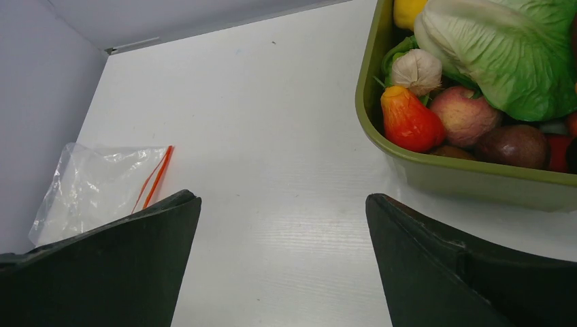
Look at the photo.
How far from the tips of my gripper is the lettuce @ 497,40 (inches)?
Distance is 10.3 in.

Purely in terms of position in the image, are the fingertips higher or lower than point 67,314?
The fingertips are higher in the image.

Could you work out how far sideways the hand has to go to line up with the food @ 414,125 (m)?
Roughly 0.126 m to the right for the food @ 414,125.

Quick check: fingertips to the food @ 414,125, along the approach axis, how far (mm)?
The food @ 414,125 is 128 mm ahead.

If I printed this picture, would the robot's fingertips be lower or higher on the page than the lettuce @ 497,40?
In the picture, the robot's fingertips appear lower than the lettuce @ 497,40.

